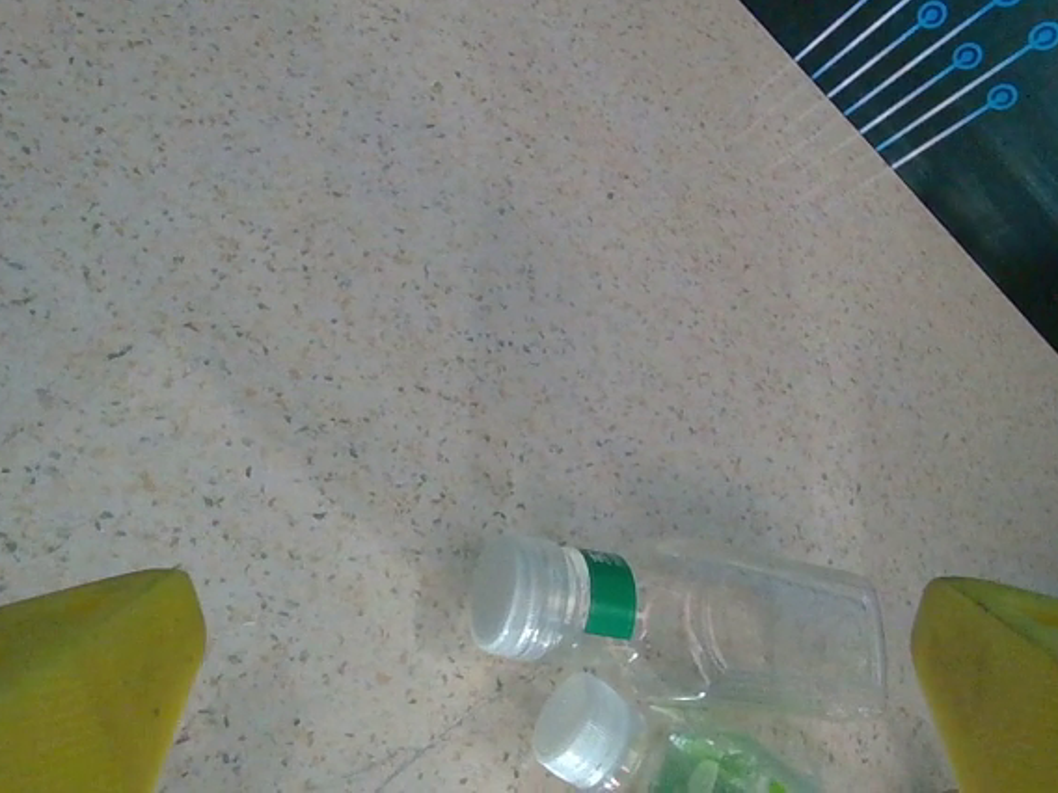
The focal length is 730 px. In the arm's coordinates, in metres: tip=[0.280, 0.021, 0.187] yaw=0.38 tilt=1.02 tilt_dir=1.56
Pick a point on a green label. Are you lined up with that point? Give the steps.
Green label: at (613, 587)
Spot straight below the gripper: (270, 651)
Gap right in the picture ~ 0.100 m
Gap up in the picture ~ 0.021 m
Picture right, in the arm's axes = (cos(yaw), sin(yaw)) = (cos(0.38), sin(0.38)) = (0.929, 0.371)
Picture up, in the arm's axes = (-sin(yaw), cos(yaw)) = (-0.371, 0.929)
Move = gap right * picture right + gap up * picture up = 0.100 * (0.929, 0.371) + 0.021 * (-0.371, 0.929) = (0.085, 0.057) m
Goal = tip + move = (0.280, 0.021) + (0.085, 0.057) = (0.365, 0.078) m
Length of the move = sqrt(0.085**2 + 0.057**2) = 0.102 m
Lined up (within 0.02 m)? 0.102 >= 0.02, so no
